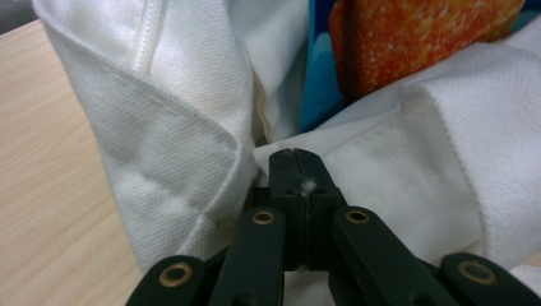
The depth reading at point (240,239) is six centimetres.
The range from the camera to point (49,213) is sixteen centimetres.
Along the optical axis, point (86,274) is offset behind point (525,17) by five centimetres.
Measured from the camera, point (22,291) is fourteen centimetres away.
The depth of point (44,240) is sixteen centimetres.
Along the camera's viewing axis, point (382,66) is ten centimetres out.
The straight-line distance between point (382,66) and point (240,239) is eight centimetres.
